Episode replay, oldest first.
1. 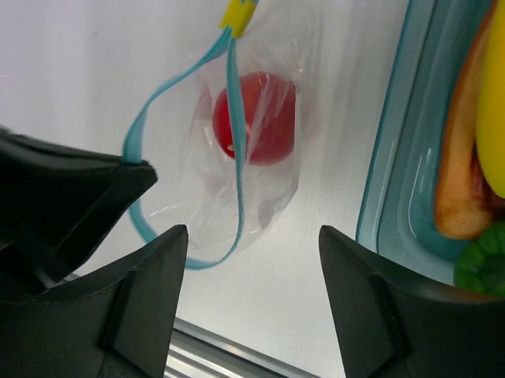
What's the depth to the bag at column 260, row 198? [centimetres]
31.7
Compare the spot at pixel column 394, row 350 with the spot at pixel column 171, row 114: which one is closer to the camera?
spot at pixel column 394, row 350
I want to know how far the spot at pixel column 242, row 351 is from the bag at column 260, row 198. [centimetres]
19.4
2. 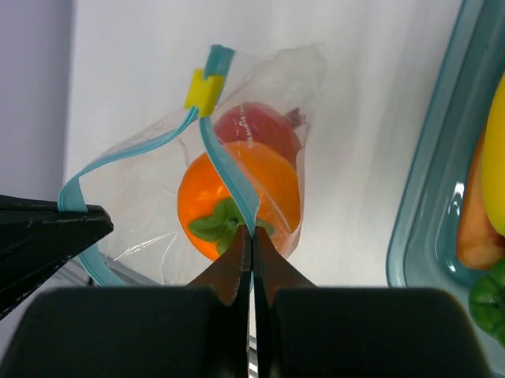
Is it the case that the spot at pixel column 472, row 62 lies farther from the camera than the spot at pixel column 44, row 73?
nope
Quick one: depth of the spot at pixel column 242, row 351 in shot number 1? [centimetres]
36.8
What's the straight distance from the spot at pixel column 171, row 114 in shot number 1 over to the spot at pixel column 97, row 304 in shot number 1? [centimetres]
30.1
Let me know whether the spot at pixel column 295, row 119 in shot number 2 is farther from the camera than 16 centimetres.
yep
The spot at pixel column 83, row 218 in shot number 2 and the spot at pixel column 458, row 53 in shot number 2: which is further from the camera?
spot at pixel column 458, row 53 in shot number 2
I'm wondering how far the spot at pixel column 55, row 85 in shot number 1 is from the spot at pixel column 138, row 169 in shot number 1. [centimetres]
31.2
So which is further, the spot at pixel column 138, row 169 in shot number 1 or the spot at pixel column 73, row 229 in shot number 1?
spot at pixel column 138, row 169 in shot number 1
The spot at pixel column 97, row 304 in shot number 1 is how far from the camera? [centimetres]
6.6
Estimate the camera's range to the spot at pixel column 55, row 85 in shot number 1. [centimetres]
40.1
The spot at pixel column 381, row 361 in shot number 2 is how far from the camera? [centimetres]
2.9
